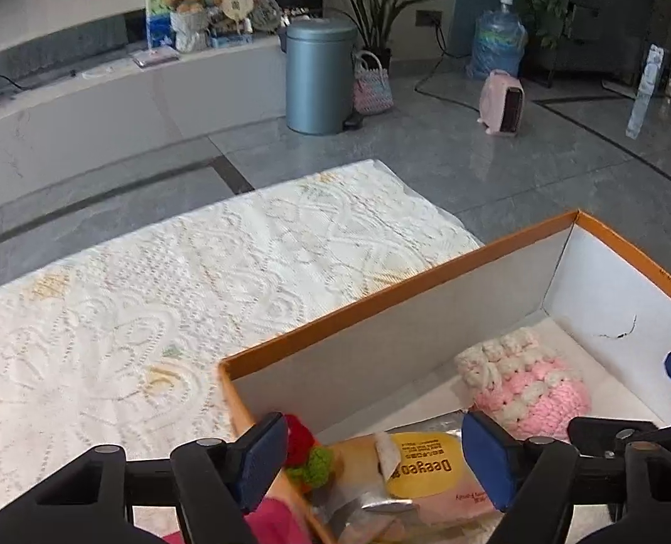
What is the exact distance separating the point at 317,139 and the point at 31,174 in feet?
3.38

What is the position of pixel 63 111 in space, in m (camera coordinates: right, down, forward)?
(-0.901, -0.542, 1.293)

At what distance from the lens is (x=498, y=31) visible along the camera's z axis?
2.09 meters

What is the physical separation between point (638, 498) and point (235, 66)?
1724 millimetres

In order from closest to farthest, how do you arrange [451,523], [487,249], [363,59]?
[451,523] < [487,249] < [363,59]

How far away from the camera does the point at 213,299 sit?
408mm

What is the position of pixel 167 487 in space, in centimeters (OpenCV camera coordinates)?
(-3.6, 4.4, 8.5)

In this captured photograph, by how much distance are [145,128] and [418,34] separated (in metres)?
1.43

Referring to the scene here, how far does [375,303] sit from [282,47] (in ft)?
5.20

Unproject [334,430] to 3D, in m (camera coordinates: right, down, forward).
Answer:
(-0.002, 0.108, 0.308)

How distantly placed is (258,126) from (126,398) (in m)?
1.55

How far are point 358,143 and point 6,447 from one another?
1.50m

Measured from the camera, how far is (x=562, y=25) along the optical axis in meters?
2.11

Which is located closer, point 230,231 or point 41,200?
point 230,231

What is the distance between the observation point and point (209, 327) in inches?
15.00

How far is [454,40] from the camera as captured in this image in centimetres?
226.0

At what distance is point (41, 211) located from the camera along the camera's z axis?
4.294ft

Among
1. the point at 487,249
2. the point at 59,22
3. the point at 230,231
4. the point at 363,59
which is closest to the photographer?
the point at 487,249

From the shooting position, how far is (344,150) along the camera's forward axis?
1.57 m

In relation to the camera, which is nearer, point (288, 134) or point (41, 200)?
point (41, 200)

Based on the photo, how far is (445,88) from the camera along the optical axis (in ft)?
7.02

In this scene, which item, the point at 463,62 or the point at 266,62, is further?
the point at 463,62

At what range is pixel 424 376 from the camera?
341mm
